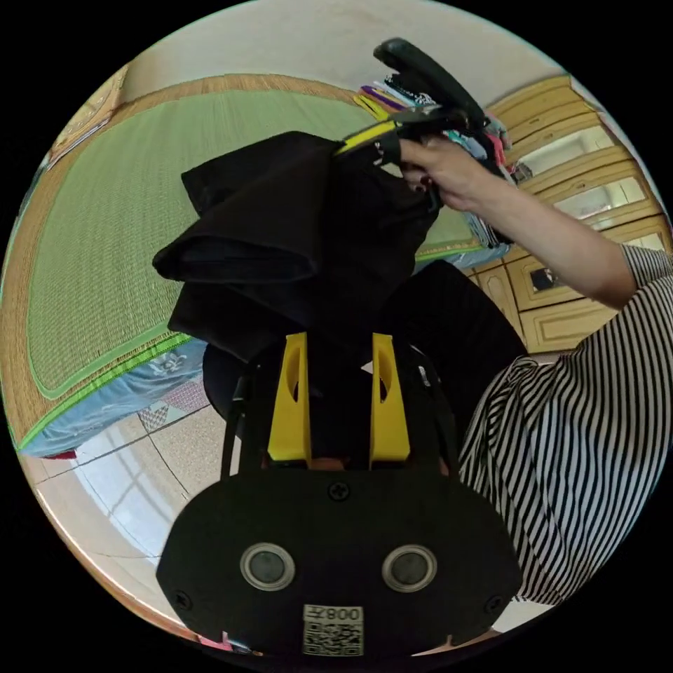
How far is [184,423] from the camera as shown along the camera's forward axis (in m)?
0.750

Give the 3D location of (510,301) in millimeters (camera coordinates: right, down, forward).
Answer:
(1567, -379, 1373)

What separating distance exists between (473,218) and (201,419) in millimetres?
1586

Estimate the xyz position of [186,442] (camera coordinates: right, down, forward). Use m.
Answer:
(-0.778, 0.509, 0.739)

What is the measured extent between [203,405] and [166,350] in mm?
771

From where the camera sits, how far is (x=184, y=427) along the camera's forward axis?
74.7 cm

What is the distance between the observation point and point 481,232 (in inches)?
25.73

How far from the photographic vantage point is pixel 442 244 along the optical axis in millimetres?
512

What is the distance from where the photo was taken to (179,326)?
0.199 metres

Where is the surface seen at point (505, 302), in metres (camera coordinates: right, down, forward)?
(1.547, -0.373, 1.423)

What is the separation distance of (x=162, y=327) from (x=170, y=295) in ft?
0.162

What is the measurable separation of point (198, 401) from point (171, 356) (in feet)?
2.438

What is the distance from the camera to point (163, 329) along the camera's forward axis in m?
0.217

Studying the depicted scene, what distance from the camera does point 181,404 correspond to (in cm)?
75.0

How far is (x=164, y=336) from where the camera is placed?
0.712 feet

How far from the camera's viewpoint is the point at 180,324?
0.199m
